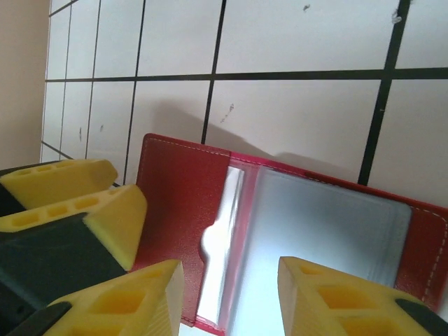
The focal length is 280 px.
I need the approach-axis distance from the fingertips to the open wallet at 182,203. About 0.061 m.
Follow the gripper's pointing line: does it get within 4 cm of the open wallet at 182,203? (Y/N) Y.
